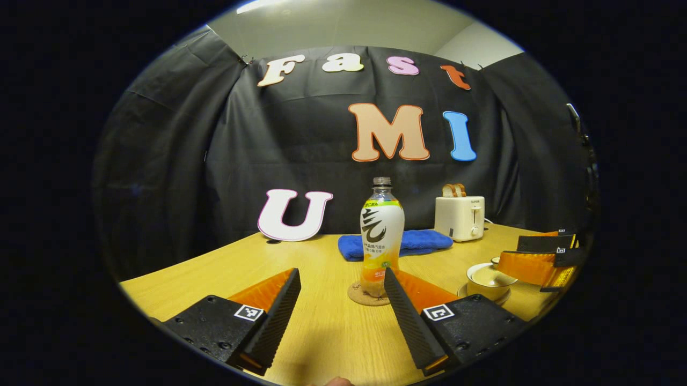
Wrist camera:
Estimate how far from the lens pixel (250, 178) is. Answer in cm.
67.6cm
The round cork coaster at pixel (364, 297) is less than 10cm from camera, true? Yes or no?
no
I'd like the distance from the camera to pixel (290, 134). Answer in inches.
27.2in
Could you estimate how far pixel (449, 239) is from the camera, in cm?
39.8cm
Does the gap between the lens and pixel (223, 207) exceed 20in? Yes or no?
yes
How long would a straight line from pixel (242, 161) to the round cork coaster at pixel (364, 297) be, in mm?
751mm
